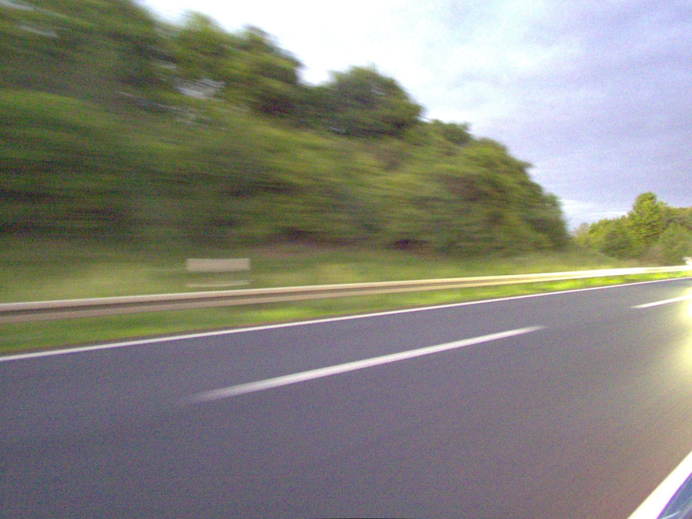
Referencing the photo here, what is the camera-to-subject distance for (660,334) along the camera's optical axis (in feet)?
25.4

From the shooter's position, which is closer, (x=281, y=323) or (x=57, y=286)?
(x=281, y=323)

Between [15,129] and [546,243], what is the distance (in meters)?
27.2

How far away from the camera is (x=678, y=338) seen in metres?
7.39

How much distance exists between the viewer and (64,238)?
12.5 m

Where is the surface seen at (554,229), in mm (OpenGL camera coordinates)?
(14590, 2009, -29332)

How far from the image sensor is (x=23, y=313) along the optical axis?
7091 mm

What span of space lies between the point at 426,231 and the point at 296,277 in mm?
8034

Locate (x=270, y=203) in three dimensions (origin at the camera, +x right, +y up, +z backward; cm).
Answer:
(-282, 205, -1633)

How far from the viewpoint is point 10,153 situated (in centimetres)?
1134

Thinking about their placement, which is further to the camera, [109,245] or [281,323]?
[109,245]

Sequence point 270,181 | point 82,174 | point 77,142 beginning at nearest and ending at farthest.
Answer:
point 77,142
point 82,174
point 270,181

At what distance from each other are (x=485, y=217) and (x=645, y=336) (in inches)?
594

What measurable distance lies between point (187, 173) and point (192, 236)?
241 centimetres

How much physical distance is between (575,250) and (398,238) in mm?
18441

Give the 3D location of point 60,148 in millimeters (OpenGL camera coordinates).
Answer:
(-7598, 2862, -11791)

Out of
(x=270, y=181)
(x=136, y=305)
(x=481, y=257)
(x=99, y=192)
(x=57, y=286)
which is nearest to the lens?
(x=136, y=305)

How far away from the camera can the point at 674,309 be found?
11344 mm

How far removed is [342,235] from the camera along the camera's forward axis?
695 inches

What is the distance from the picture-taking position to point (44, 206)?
484 inches

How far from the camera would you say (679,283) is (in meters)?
20.0

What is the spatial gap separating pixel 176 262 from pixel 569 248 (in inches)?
1093

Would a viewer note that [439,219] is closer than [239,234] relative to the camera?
No
